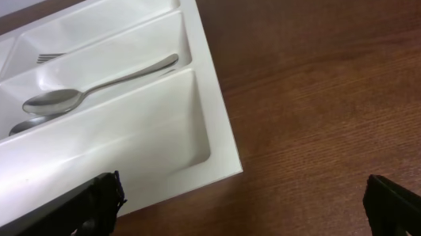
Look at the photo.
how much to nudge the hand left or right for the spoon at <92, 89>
Probably 187 millimeters to the left.
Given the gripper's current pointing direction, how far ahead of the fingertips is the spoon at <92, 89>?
221 millimeters ahead.
